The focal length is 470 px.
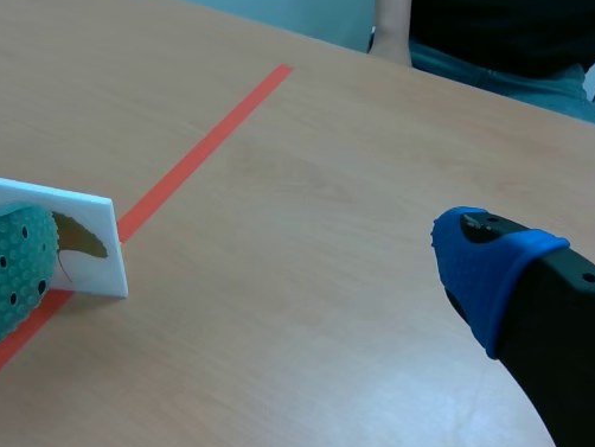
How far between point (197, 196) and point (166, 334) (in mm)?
140

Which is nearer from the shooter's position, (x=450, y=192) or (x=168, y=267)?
(x=168, y=267)

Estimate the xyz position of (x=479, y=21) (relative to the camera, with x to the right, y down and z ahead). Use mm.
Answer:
(289, -320, 729)

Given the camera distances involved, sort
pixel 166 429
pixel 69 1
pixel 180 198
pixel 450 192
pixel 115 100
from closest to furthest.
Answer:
pixel 166 429 < pixel 180 198 < pixel 450 192 < pixel 115 100 < pixel 69 1

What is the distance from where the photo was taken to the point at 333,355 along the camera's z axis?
1.098 ft

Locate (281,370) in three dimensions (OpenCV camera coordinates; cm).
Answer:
(-1.1, 10.2, 32.3)

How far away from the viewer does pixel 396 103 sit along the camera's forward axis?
55.4 centimetres

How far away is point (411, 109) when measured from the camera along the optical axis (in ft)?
1.802

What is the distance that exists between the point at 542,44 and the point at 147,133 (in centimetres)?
62.7

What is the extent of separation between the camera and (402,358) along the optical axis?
339mm

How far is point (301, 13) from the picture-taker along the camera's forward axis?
1095 millimetres

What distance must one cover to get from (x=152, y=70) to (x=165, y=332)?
1.161 ft

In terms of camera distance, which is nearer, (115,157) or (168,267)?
(168,267)

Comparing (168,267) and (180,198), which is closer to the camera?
(168,267)

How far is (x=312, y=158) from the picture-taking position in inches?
18.67

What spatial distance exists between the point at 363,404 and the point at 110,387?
168 mm

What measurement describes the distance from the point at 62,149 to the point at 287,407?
0.329m

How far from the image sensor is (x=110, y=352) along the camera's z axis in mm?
320

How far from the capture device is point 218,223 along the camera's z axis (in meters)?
0.406

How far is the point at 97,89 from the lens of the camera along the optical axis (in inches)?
20.49

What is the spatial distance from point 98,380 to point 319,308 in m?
0.163

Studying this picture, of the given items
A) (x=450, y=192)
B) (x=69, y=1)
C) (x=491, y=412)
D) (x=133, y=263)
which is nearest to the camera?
(x=491, y=412)

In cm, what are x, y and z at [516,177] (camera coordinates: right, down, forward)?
(22.8, -4.8, 48.6)
